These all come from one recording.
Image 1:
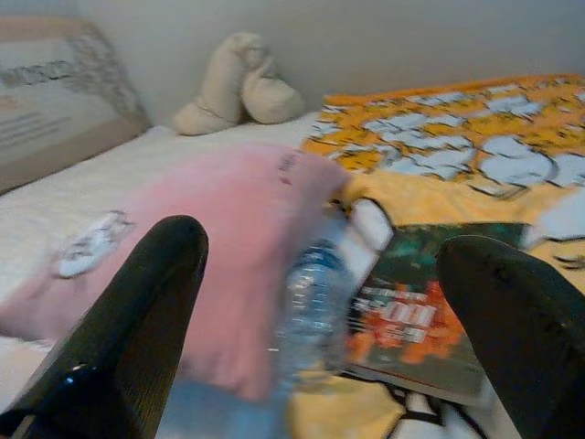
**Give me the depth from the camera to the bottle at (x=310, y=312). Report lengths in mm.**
The bottle at (x=310, y=312) lies at roughly 334 millimeters from the camera.

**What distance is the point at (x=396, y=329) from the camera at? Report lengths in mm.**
The point at (x=396, y=329) has a depth from the camera of 308 millimeters.

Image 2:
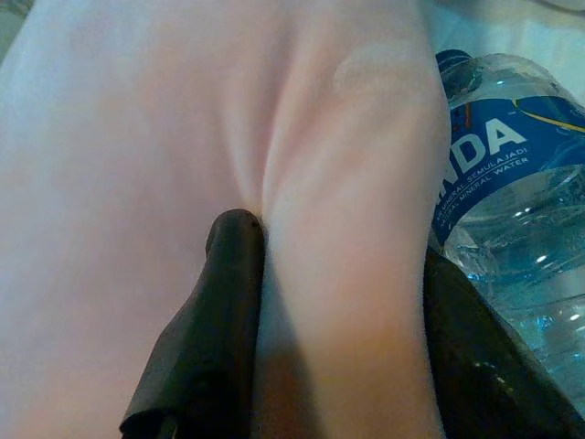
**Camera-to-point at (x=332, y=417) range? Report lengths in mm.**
Looking through the camera, the point at (x=332, y=417) is about 61 millimeters away.

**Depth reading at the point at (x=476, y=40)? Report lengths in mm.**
The estimated depth of the point at (x=476, y=40) from the camera is 189 millimeters.

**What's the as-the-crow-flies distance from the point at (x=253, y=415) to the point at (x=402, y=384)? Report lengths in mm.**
The point at (x=253, y=415) and the point at (x=402, y=384) sit about 26 millimeters from each other.

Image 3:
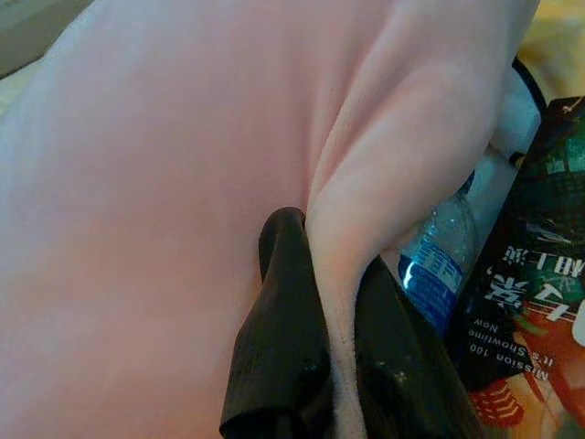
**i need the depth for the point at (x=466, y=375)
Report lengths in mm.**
The scene depth at the point at (x=466, y=375) is 139 millimeters.

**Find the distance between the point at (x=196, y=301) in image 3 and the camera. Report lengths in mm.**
Looking through the camera, the point at (x=196, y=301) in image 3 is about 96 millimeters away.

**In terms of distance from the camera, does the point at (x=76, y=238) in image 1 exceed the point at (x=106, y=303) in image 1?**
yes

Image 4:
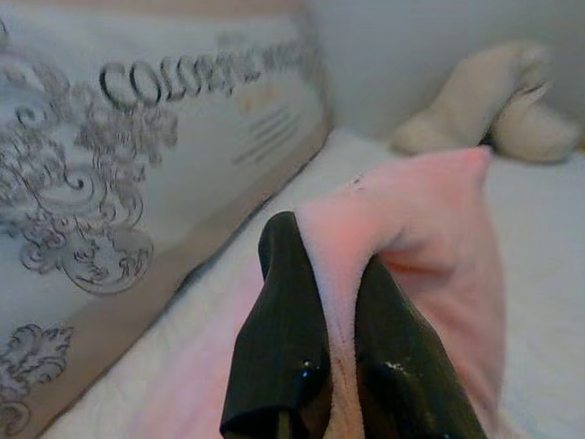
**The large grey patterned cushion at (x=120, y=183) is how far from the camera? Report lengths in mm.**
Relative to the camera, the large grey patterned cushion at (x=120, y=183) sits at a depth of 450 millimeters.

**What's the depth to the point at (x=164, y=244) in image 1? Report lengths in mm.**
The camera sees the point at (x=164, y=244) in image 1 at a depth of 85 millimeters.

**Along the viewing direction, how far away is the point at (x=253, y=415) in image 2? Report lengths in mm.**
The point at (x=253, y=415) in image 2 sits 63 millimeters from the camera.

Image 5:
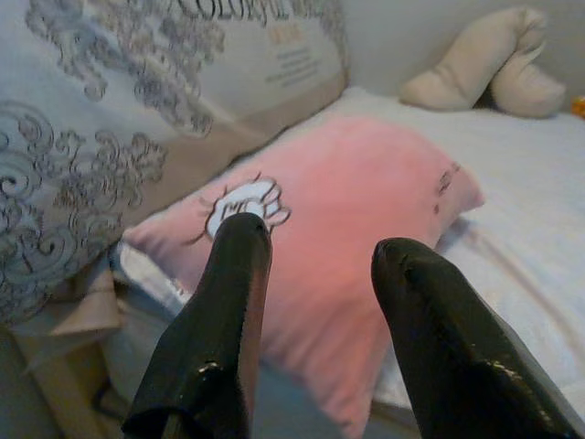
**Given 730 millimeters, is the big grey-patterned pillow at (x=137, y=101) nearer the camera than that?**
yes

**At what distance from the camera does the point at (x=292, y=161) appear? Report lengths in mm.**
The camera is separated from the point at (x=292, y=161) by 399 millimeters.

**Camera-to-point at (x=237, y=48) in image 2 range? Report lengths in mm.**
The distance from the camera to the point at (x=237, y=48) in image 2 comes out to 103 millimeters.

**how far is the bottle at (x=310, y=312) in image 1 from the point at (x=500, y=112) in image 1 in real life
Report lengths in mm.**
A straight line from the point at (x=500, y=112) in image 1 to the bottle at (x=310, y=312) in image 1 would be 795 millimeters long.

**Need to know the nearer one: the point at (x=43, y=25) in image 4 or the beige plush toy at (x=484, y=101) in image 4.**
Of the point at (x=43, y=25) in image 4 and the beige plush toy at (x=484, y=101) in image 4, the lower depth value goes to the point at (x=43, y=25) in image 4.

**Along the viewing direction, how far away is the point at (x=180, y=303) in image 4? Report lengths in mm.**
The point at (x=180, y=303) in image 4 lies at roughly 538 millimeters from the camera.

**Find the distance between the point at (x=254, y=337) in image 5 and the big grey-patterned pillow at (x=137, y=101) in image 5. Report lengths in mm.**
Between the point at (x=254, y=337) in image 5 and the big grey-patterned pillow at (x=137, y=101) in image 5, the distance is 518 millimeters.

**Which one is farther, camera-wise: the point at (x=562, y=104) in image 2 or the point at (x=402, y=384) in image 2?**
Between the point at (x=562, y=104) in image 2 and the point at (x=402, y=384) in image 2, the more distant from the lens is the point at (x=562, y=104) in image 2.

